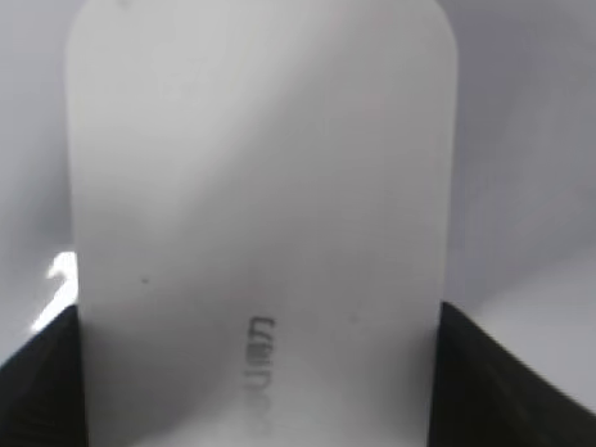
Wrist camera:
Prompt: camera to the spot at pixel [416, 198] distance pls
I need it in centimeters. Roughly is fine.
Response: 10 cm

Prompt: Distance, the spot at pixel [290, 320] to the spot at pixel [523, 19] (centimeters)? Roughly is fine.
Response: 8 cm

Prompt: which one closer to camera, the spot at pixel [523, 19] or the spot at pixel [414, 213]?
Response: the spot at pixel [414, 213]

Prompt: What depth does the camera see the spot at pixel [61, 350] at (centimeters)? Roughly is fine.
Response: 10 cm

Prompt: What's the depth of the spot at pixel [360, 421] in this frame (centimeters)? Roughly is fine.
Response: 11 cm

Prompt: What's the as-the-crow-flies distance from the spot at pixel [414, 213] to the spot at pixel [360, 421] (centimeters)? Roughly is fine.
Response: 4 cm

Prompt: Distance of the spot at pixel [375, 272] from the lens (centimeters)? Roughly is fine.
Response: 10 cm

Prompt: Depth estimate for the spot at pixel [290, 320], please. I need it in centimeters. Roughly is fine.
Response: 10 cm

